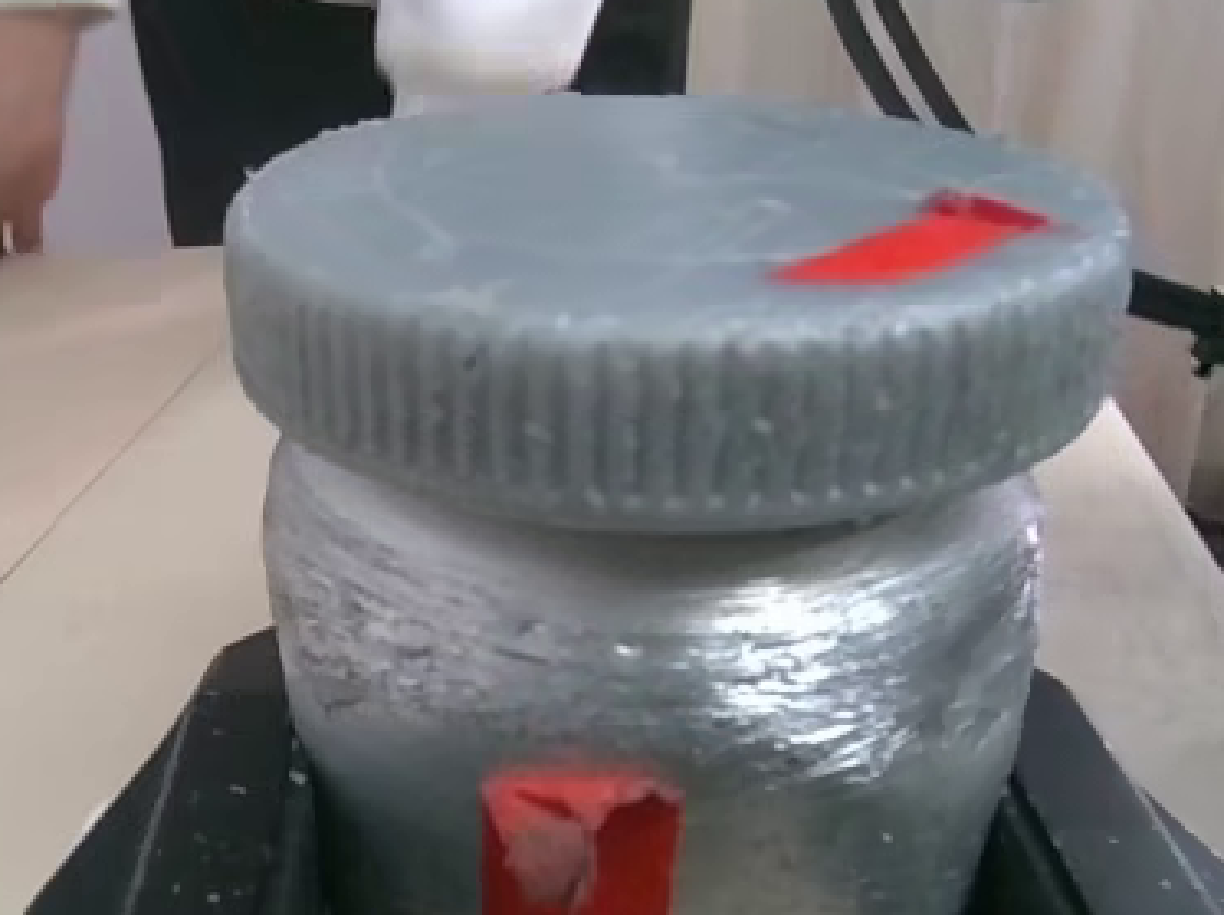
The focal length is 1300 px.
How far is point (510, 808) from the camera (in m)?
0.06
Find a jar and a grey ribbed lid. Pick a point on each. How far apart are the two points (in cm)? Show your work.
Jar: at (654, 503), depth ~ 5.4 cm
Grey ribbed lid: at (516, 306), depth ~ 5.5 cm
Offset across the image ~ 1.0 cm
Depth offset = 5.5 - 5.4 = 0.1 cm
Distance = sqrt(offset across the image**2 + depth offset**2) = sqrt(1.0**2 + 0.1**2) = 1.0 cm
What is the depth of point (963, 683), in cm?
6.3
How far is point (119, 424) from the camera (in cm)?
52.2
